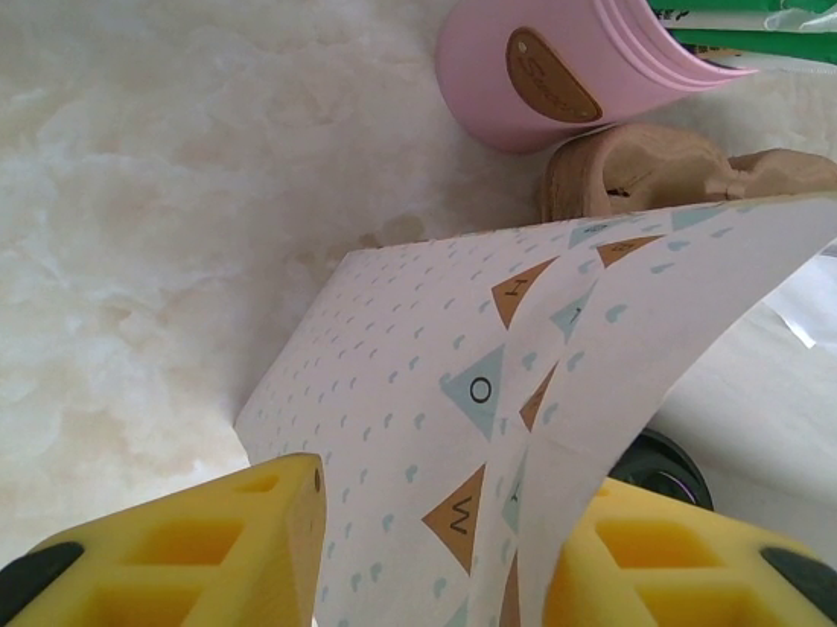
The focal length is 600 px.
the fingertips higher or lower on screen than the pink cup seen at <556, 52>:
lower
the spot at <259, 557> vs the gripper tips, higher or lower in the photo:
lower
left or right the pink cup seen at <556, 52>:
right
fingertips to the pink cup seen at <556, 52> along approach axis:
212 mm
